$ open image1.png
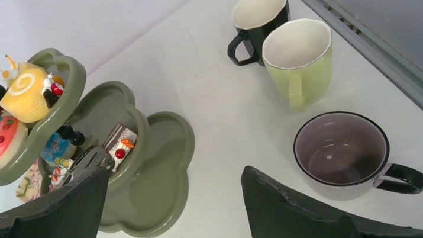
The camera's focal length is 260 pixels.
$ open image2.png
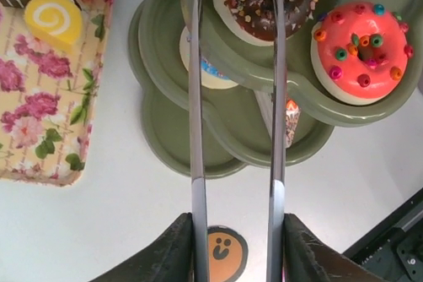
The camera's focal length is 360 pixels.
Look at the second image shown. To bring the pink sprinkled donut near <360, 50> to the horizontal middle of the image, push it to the left.
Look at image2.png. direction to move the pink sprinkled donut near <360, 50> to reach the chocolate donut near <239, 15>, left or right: left
